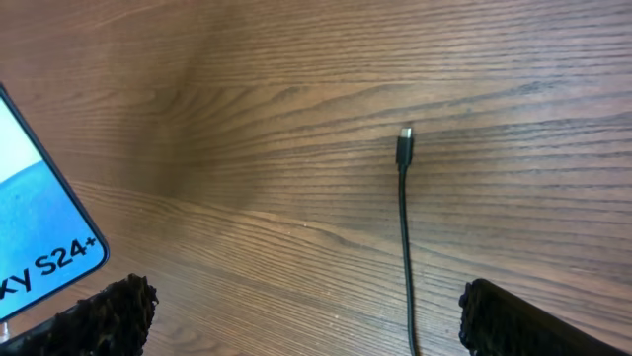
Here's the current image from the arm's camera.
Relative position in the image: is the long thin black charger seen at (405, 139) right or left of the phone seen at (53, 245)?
right
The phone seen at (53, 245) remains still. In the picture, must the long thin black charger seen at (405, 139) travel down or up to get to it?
down
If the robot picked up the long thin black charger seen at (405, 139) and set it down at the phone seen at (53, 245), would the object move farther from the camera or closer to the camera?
closer
